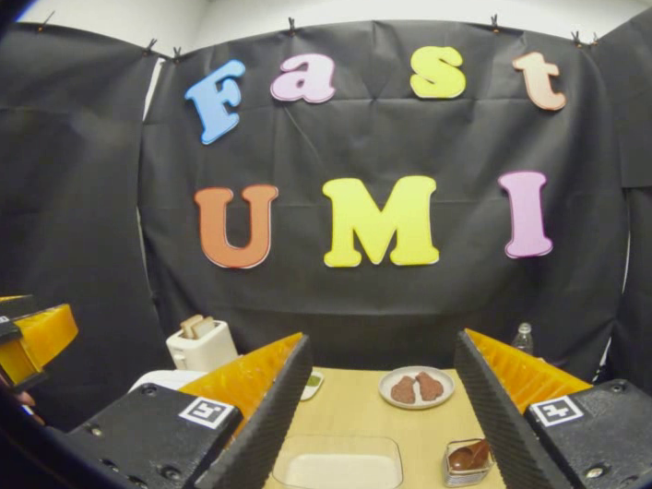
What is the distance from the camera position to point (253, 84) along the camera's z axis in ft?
3.14

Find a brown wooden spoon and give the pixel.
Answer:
(469, 459)

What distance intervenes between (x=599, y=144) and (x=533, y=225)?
0.50m

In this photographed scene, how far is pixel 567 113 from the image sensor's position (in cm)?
71.6

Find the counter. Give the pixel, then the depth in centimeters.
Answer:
(364, 410), 63.1 centimeters

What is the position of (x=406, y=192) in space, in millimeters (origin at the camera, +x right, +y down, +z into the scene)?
(250, -185, 893)

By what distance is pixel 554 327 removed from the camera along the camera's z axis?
769 millimetres

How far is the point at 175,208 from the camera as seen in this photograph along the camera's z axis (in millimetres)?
981

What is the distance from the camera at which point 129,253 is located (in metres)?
0.87

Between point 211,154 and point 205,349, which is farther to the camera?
point 211,154

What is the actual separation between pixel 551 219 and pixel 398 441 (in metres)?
0.87

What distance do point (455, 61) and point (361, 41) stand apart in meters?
0.37

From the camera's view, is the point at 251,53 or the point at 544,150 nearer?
the point at 544,150

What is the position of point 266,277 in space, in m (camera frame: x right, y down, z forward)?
(-0.197, 0.124, 0.966)

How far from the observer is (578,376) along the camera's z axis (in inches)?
29.03

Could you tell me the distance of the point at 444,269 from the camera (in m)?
0.85

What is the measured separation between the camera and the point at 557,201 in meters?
0.75

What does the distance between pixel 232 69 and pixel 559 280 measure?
4.945ft
